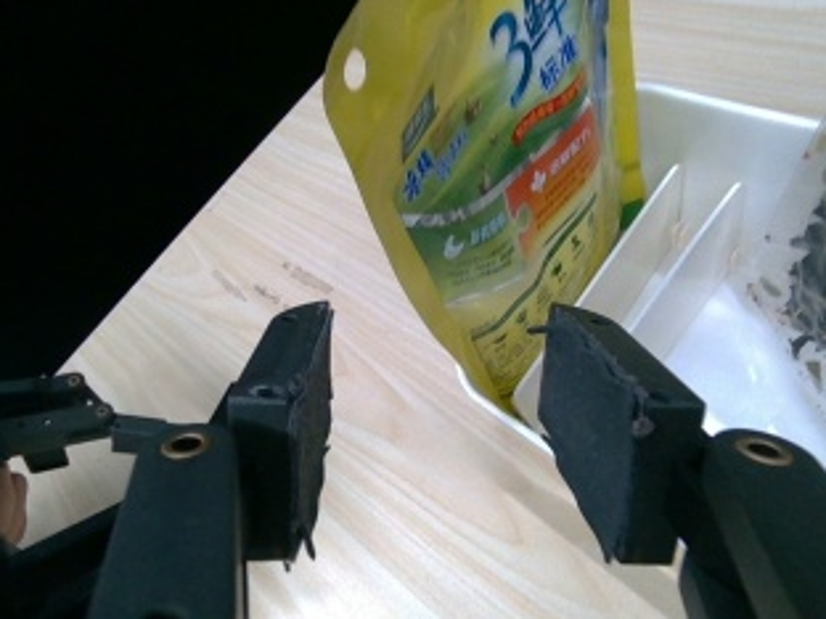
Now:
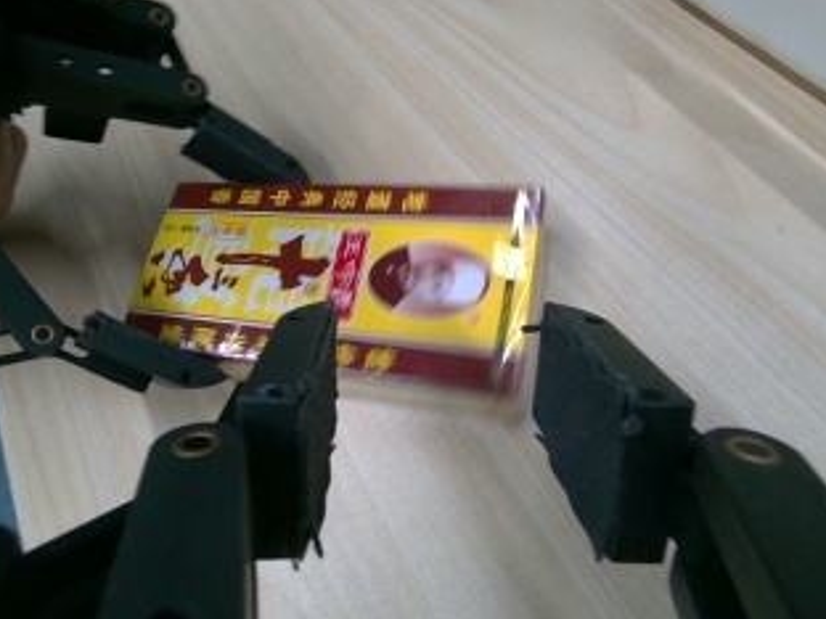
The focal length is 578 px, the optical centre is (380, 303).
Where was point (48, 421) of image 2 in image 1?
out of view
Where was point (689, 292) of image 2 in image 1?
out of view
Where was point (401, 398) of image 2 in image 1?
out of view
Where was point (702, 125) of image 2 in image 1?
[563, 534]
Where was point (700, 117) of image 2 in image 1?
[560, 527]
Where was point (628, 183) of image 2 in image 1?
[530, 596]
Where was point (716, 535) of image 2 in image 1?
on the gripper
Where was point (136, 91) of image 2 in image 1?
moved
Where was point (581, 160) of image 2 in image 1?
[492, 579]
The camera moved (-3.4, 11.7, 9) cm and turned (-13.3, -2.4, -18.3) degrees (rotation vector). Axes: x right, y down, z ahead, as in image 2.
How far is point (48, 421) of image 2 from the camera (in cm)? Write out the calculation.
Match in image 1: out of view, so can't triangulate
Depth ~ 20.0 cm
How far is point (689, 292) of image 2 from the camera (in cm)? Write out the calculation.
Match in image 1: out of view, so can't triangulate
Depth ~ 15.5 cm
